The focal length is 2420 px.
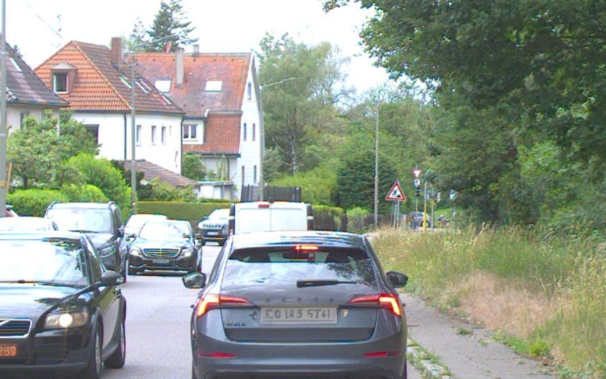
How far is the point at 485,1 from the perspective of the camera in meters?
34.1

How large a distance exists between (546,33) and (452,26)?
284 centimetres

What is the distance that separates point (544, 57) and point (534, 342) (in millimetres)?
10813

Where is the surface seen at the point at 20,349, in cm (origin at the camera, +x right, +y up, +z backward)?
(-254, -143, -2171)

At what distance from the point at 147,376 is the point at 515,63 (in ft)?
41.8

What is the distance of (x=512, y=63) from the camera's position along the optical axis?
1404 inches

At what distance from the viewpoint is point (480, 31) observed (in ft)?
112

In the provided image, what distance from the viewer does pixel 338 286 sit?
715 inches

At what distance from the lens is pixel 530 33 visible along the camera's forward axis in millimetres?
38240

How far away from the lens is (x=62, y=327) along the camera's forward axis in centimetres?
2185

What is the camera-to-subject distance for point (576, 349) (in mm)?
25567

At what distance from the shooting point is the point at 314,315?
59.1 feet

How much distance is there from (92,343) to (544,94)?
15.7 m

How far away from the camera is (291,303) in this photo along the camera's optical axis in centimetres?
1806

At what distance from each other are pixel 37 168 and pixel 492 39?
45687mm

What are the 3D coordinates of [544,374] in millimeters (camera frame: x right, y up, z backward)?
(2341, -1778, -23375)

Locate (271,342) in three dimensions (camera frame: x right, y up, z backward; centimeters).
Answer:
(-24, -114, -1812)
